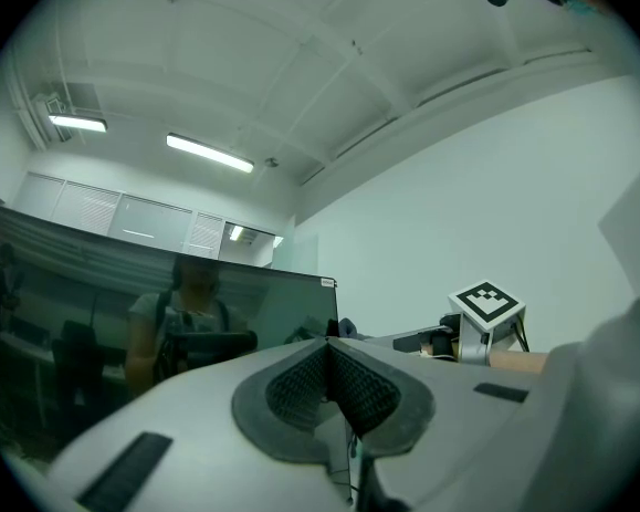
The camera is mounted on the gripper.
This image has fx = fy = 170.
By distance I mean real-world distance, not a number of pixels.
The spot at pixel (x=335, y=207) and the spot at pixel (x=298, y=187) are 1.7 metres apart.
Checking the spot at pixel (x=335, y=207) against the spot at pixel (x=287, y=199), the farther from the camera turns out to be the spot at pixel (x=287, y=199).
For the spot at pixel (x=442, y=184) versus the spot at pixel (x=199, y=185), the deeper object is the spot at pixel (x=199, y=185).
Measured in 3D, the distance from the spot at pixel (x=245, y=216) to the spot at pixel (x=249, y=123) is 1.4 metres.
The vector from the spot at pixel (x=287, y=199) to the spot at pixel (x=442, y=184) has a length of 2.8 metres.
Judging by eye, the spot at pixel (x=245, y=216) is 2.7 metres from the camera.
From where the picture was taken, the spot at pixel (x=249, y=123) is about 1.9 metres away.
The z-distance from the camera to the spot at pixel (x=298, y=187) is 3.5 metres.
